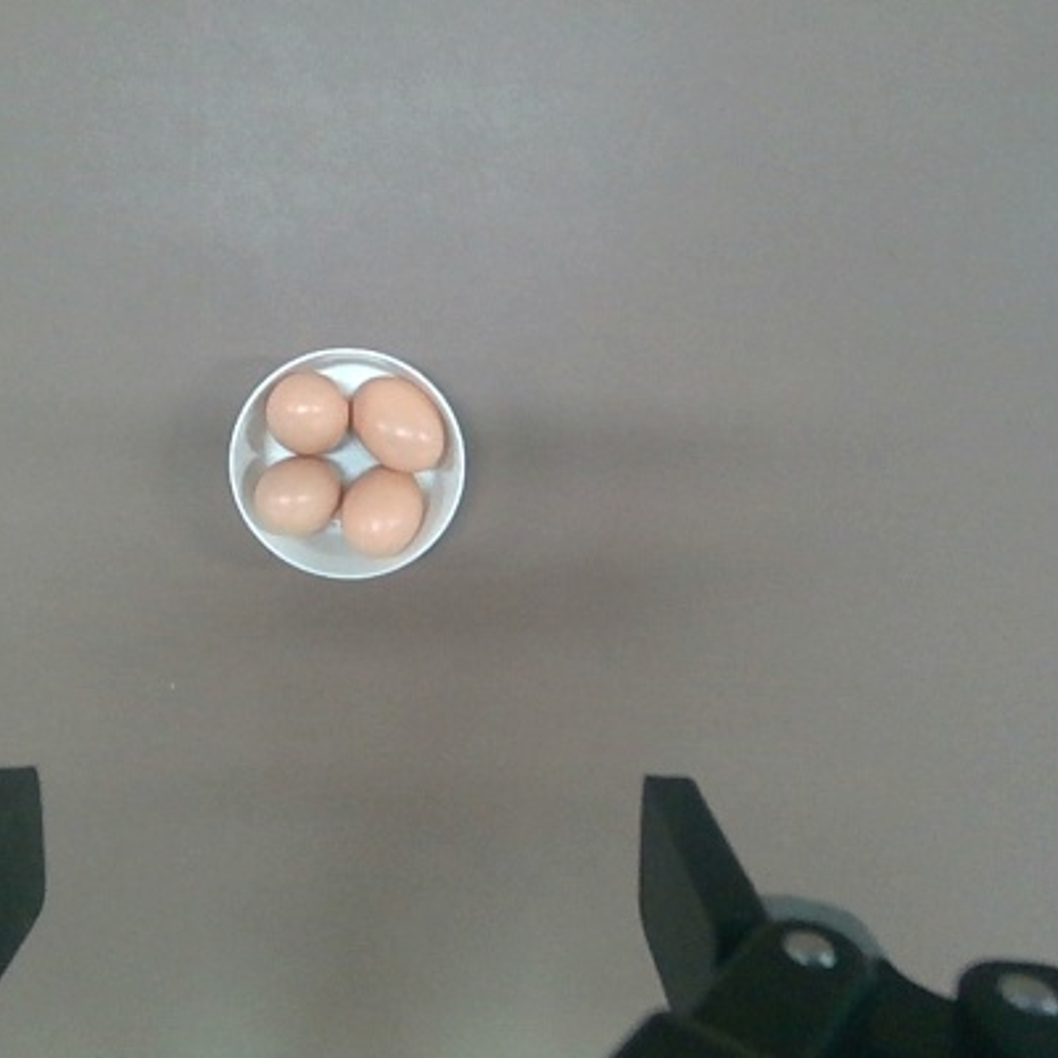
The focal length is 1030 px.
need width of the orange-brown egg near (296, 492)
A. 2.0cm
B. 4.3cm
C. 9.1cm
B
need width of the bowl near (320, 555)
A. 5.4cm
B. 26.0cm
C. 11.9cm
C
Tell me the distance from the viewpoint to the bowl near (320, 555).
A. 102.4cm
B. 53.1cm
B
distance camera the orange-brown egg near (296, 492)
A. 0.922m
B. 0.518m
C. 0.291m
B
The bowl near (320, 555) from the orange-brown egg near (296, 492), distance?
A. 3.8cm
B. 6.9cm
A
